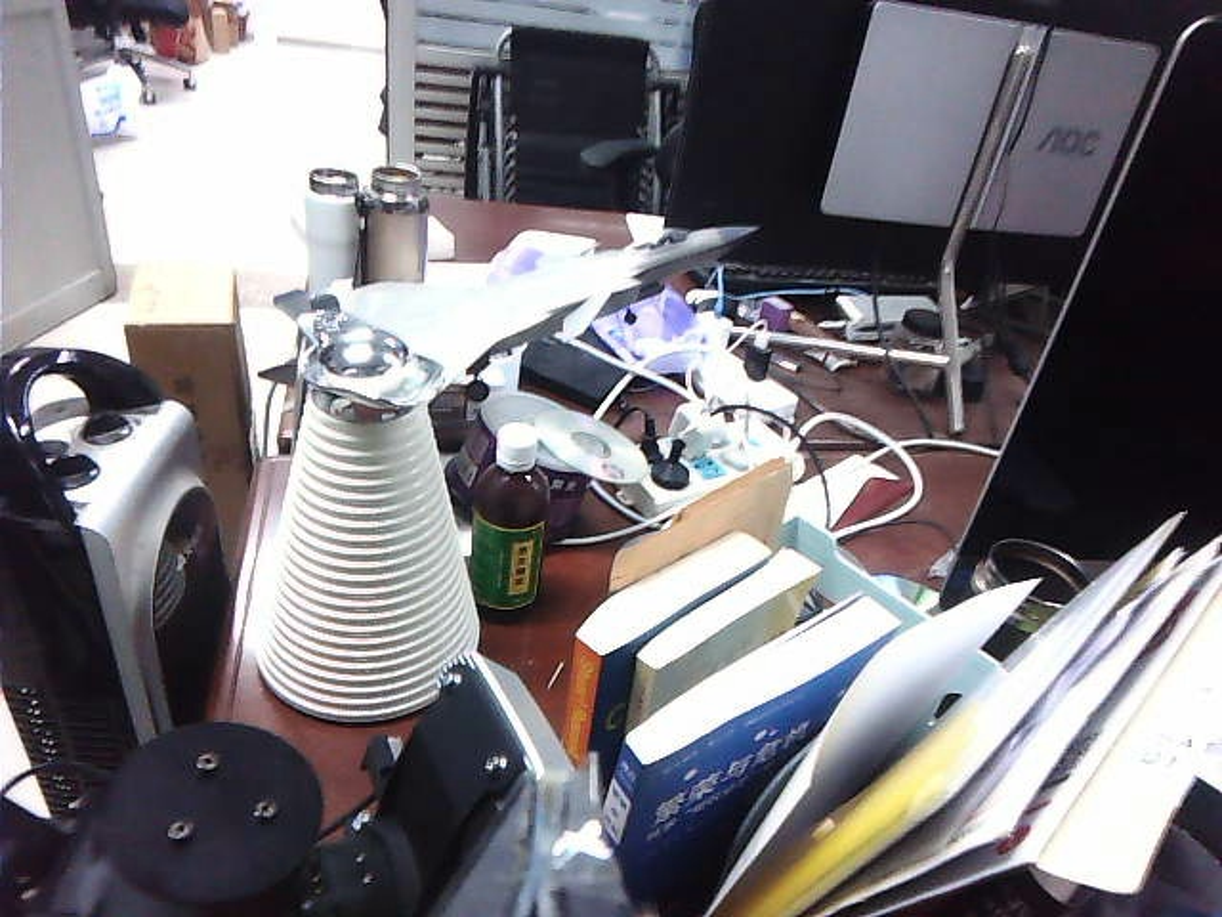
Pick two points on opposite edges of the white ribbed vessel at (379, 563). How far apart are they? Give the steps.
Actual size ≈ 13.3 cm
Edge pixels: (282, 547), (466, 579)
Apparent size = √((466 - 282)² + (579 - 547)²) = 187 px
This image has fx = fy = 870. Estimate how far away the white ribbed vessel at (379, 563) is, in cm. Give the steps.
Depth = focal length · actual size / apparent size = 870 · 13.3 / 187 = 61.9 cm
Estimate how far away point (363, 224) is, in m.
0.96
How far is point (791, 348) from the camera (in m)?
1.16
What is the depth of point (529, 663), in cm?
70.9
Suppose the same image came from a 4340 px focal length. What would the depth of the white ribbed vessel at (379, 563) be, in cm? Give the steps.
Depth = focal length · actual size / apparent size = 4340 · 13.3 / 187 = 308.7 cm
